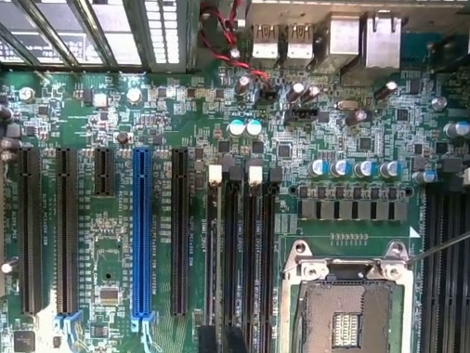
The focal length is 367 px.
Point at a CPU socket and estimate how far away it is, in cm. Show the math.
Location: (346, 321)
Edges: (280, 315), (413, 316)
Size in the image = √((413 - 280)² + (316 - 315)²) = 133 px
Physical size ≈ 7.7 cm
Distance from the camera = focal length × physical size / size in the image = 367 × 7.7 / 133 = 21.2 cm
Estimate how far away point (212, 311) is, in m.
0.205
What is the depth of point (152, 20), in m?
0.143
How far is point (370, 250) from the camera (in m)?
0.205
